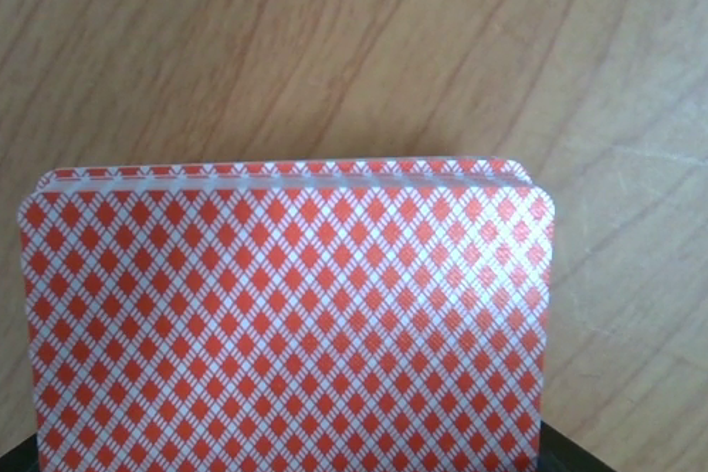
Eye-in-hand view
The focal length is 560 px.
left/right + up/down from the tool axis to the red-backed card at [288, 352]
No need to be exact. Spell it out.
left by zero centimetres, up by three centimetres
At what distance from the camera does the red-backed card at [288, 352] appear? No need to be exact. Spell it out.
seven centimetres
